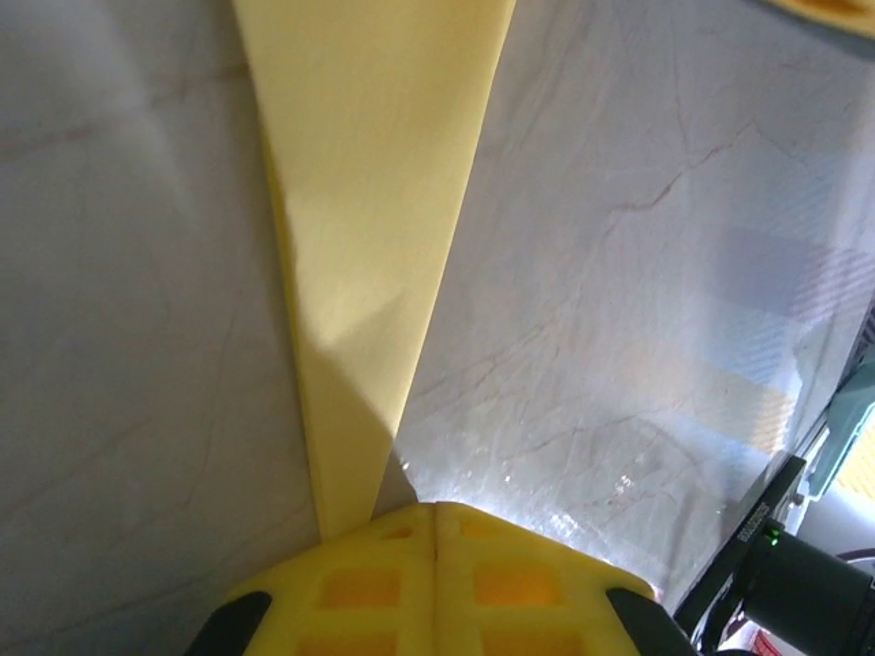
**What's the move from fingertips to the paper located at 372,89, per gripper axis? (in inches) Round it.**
left: 0 inches, then up: 3 inches, then back: 0 inches

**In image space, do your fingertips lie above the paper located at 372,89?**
no

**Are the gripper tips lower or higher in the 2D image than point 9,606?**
higher

